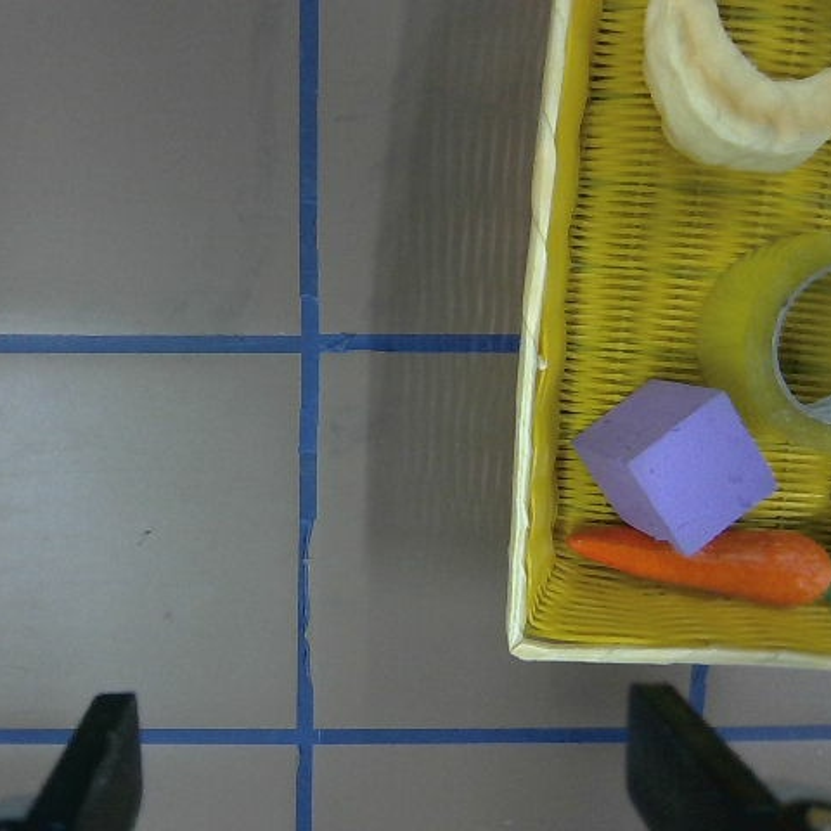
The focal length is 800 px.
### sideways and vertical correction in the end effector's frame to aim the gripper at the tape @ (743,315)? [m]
right: 0.196 m and up: 0.083 m

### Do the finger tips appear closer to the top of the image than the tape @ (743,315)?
no

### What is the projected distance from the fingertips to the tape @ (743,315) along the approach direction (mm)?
249 mm

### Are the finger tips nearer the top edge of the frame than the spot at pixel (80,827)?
yes

